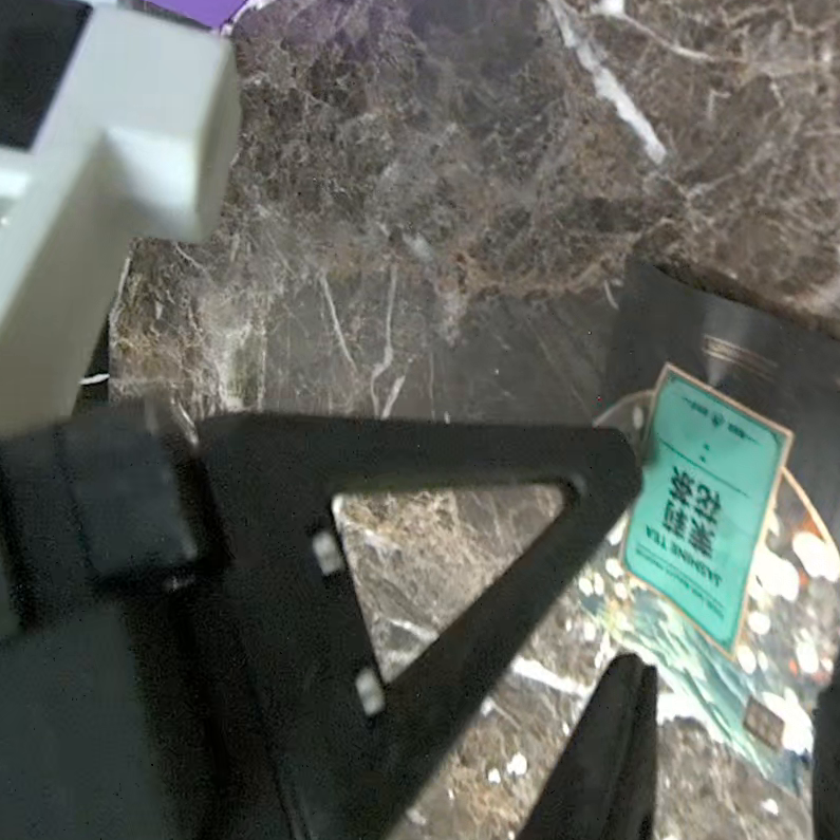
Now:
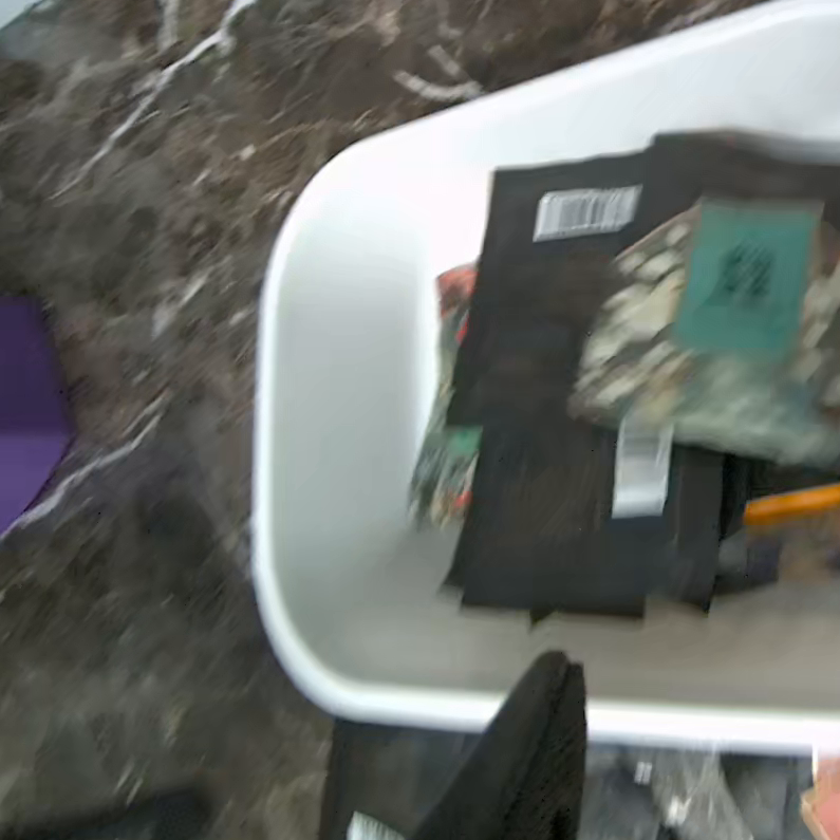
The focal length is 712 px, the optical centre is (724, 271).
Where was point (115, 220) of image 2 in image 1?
out of view
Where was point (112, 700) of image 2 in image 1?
[368, 260]
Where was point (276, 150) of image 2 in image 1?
out of view
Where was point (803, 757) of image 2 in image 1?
out of view
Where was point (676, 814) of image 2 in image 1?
out of view
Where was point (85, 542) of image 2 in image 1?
[333, 36]
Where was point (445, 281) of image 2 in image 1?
out of view
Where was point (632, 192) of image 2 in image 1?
out of view
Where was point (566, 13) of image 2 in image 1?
out of view
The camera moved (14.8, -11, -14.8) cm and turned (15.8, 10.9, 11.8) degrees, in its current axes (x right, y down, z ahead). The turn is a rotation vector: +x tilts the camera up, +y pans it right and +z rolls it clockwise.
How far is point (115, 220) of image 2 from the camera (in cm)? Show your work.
Same point in image 1: out of view, so can't triangulate
Estimated depth ≈ 40.6 cm
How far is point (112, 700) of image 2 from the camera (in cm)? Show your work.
Same point in image 1: (368, 260)
Lens distortion: small, but non-square pixels can throw off triangulation
Estimated depth ≈ 35.0 cm
